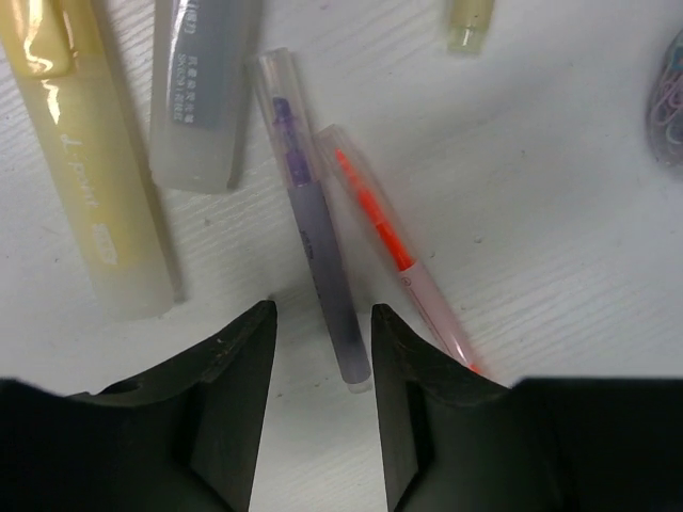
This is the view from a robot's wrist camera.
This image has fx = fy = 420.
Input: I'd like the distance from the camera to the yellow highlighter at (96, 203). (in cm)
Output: That's 11.9 centimeters.
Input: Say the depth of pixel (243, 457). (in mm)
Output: 101 millimeters or so.
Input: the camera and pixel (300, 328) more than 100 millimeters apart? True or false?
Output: true
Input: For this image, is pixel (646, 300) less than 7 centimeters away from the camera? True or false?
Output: false
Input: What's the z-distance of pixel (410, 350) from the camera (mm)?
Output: Close to 97 millimeters.
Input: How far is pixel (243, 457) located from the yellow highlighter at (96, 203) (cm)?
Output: Around 8.1 centimeters.
